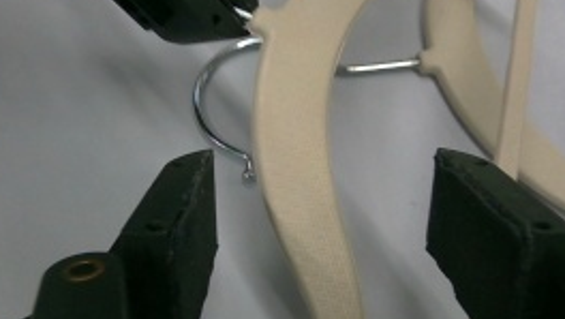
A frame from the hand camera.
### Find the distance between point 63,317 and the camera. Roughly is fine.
5 centimetres.

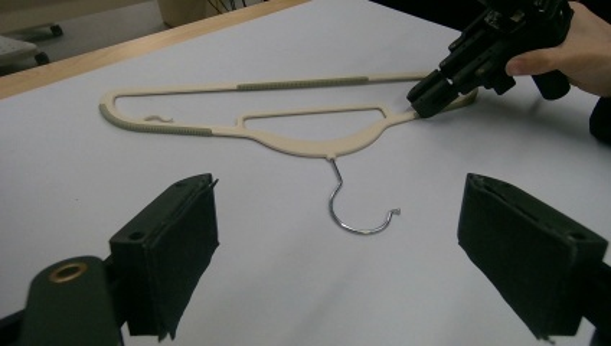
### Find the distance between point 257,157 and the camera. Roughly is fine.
27 centimetres.

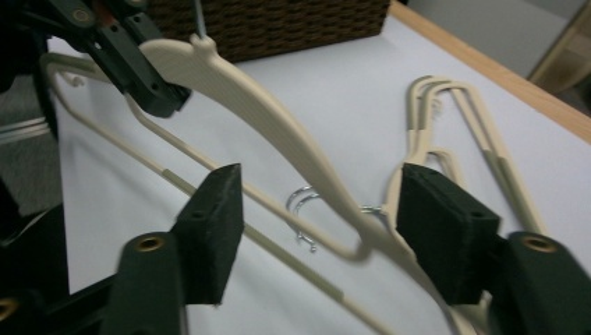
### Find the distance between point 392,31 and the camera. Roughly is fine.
48 centimetres.

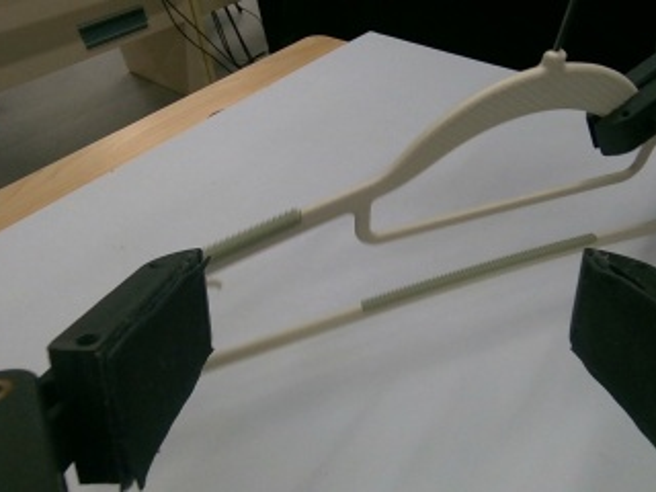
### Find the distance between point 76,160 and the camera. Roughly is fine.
46 centimetres.

